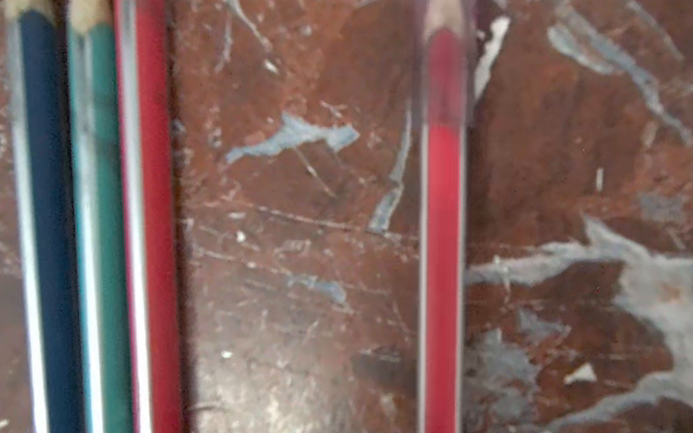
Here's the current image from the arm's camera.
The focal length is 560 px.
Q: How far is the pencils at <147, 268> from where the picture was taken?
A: Looks like 0.100 m.
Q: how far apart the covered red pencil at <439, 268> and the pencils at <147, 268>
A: Close to 0.048 m.
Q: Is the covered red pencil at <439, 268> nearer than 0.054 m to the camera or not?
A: No
